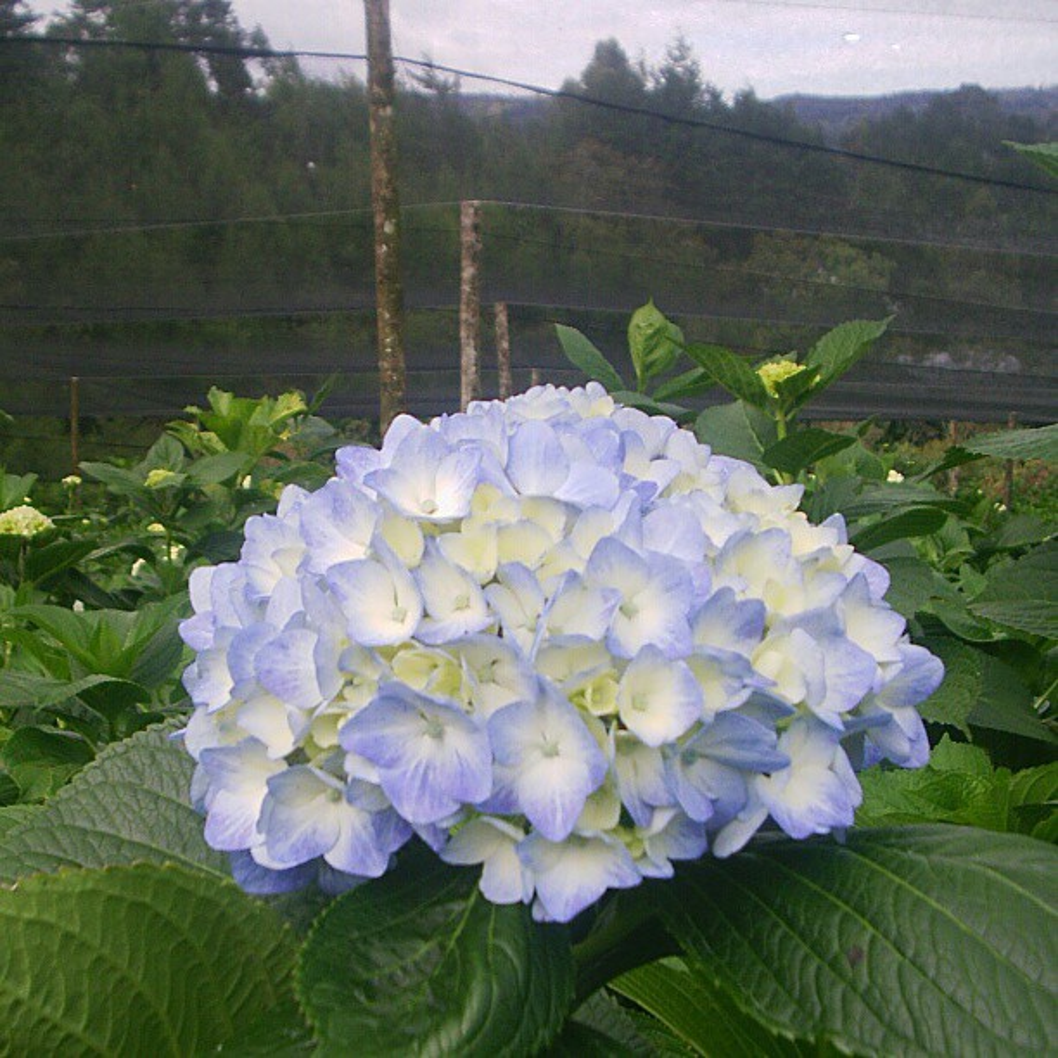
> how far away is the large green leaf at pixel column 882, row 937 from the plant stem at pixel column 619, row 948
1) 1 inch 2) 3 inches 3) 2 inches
2
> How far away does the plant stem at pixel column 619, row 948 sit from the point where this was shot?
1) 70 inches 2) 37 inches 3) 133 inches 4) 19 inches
4
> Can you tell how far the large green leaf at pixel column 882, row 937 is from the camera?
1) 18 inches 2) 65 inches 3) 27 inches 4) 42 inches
1
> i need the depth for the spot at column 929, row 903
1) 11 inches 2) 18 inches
2
